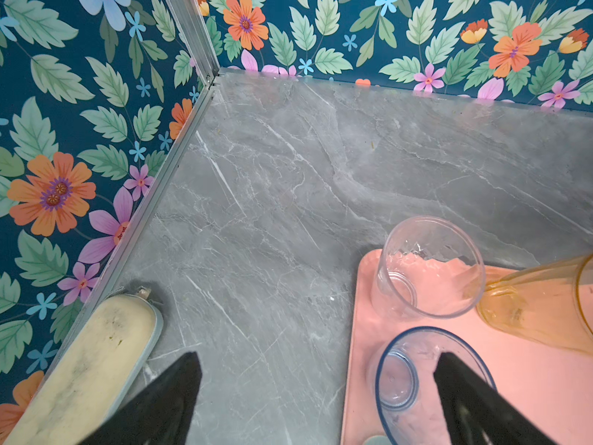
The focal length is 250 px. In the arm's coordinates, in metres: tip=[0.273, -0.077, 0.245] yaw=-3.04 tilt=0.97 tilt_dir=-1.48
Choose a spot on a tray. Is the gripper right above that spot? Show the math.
Tray: pixel (590, 401)
Going straight down, the gripper lands at: (321, 367)
Gap right in the image ~ 0.306 m
Gap up in the image ~ -0.034 m
Image right, in the arm's axes = (cos(yaw), sin(yaw)) = (cos(-3.04), sin(-3.04)) = (-0.995, -0.101)
Image up, in the arm's axes = (-sin(yaw), cos(yaw)) = (0.101, -0.995)
Move = gap right * image right + gap up * image up = 0.306 * (-0.995, -0.101) + (-0.034) * (0.101, -0.995) = (-0.308, 0.003) m
New position = tip + move = (0.273, -0.077) + (-0.308, 0.003) = (-0.035, -0.074) m
Distance to move = sqrt((-0.308)**2 + 0.003**2) = 0.308 m
Lined up (within 0.02 m)? 0.308 >= 0.02, so no
